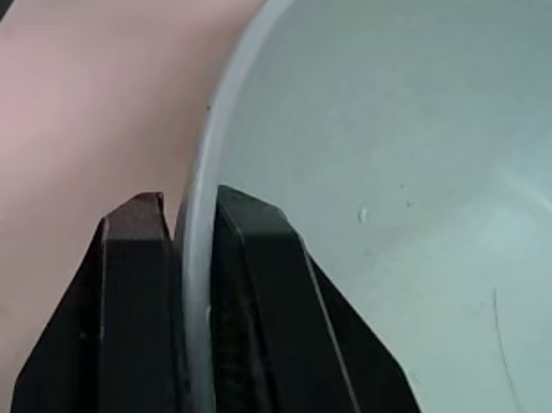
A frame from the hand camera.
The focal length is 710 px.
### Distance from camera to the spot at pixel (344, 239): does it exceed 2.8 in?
yes

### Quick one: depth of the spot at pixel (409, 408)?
approx. 6.7 cm

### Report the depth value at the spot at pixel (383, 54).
approx. 12.9 cm

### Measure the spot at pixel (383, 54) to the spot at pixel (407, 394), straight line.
approx. 7.5 cm

